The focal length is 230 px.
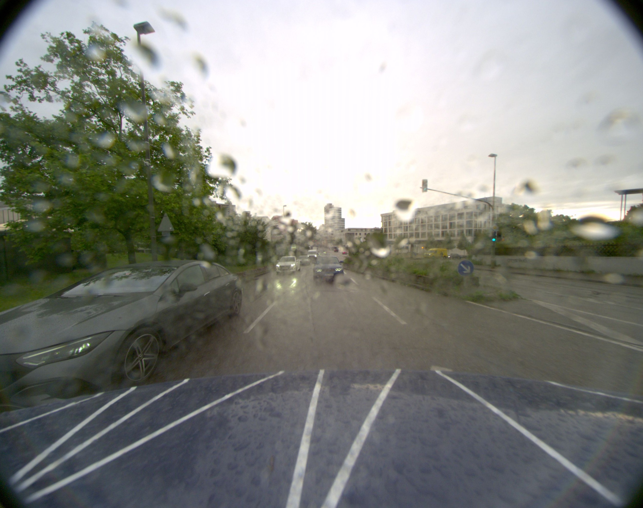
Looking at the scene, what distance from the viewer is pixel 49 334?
7.91 ft

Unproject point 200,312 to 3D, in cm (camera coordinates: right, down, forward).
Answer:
(-226, 104, 419)

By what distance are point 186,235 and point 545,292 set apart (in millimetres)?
17461

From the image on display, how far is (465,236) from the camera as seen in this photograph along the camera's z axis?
72788 millimetres

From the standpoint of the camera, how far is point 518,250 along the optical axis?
18.3 m

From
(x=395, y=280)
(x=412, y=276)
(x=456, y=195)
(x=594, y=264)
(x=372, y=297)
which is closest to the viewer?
(x=372, y=297)

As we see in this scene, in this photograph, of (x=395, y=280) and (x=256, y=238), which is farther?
(x=256, y=238)

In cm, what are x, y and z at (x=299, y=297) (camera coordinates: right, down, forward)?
(-89, 158, 875)

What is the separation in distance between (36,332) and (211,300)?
2311 mm

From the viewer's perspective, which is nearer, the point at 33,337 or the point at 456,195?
the point at 33,337

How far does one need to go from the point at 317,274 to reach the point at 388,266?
450 cm

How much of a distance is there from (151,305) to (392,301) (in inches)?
253

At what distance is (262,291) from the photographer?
10361 millimetres

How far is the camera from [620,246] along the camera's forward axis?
1163 centimetres

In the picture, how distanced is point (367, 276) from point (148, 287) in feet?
39.5

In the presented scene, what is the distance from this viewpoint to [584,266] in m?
13.2

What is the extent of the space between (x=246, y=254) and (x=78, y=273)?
15467mm

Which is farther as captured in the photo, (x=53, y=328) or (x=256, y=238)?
(x=256, y=238)

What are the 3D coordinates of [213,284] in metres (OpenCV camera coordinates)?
(-2.38, 0.62, 4.92)

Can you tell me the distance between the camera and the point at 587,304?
21.6 feet

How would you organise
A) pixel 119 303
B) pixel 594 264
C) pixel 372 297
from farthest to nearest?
pixel 594 264
pixel 372 297
pixel 119 303

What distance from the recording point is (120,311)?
294 cm

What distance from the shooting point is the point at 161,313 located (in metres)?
3.29
